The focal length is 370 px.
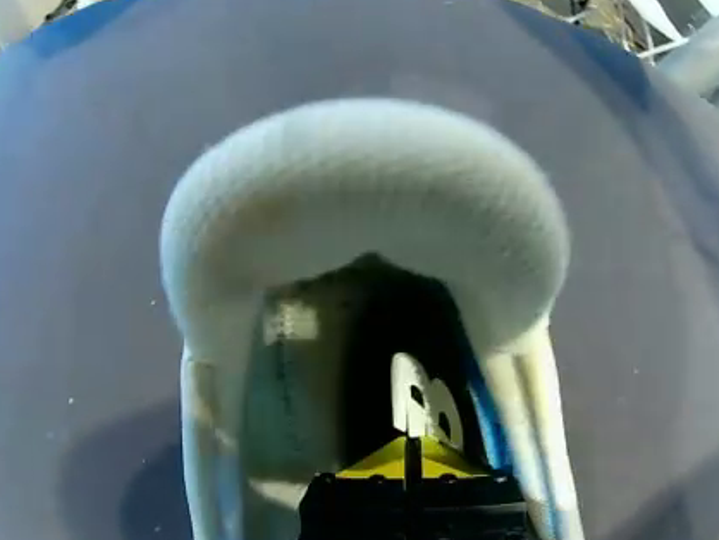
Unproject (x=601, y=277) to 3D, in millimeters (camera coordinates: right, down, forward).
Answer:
(124, 2, 158)

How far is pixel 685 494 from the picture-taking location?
126 mm

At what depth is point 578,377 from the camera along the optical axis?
0.143 metres

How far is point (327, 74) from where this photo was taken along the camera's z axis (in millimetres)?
174

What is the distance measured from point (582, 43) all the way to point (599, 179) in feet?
0.467

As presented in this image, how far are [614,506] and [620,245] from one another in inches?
5.80

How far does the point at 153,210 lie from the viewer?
0.148 meters

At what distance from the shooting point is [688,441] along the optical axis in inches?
5.37

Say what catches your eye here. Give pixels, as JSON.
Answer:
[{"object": "padded heel collar", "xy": [367, 205]}]

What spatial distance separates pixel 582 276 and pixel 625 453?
0.327 ft

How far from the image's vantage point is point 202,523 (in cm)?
6.7

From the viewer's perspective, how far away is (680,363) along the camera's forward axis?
0.490 feet

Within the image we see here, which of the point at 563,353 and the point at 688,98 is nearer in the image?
the point at 563,353

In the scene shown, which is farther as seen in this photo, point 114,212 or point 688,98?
point 688,98

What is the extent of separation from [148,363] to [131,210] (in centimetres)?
7.1

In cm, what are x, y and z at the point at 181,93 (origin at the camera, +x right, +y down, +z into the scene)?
(-10.0, -9.7, 16.6)

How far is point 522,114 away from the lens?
179 mm

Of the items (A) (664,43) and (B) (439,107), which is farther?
(A) (664,43)
